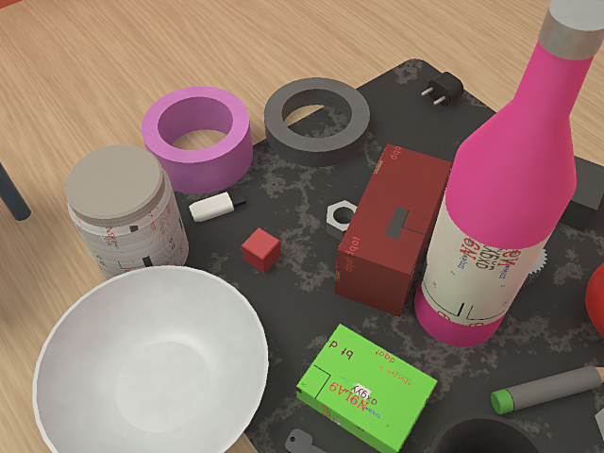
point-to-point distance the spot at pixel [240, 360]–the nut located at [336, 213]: 7.0 inches.
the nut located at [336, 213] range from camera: 23.0 inches.
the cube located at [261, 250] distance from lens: 21.3 inches.
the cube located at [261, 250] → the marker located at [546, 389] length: 10.3 inches.
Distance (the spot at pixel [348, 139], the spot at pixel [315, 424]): 11.4 inches.
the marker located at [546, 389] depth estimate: 18.6 inches.
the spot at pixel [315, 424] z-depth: 18.7 inches.
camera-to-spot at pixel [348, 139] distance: 24.5 inches.
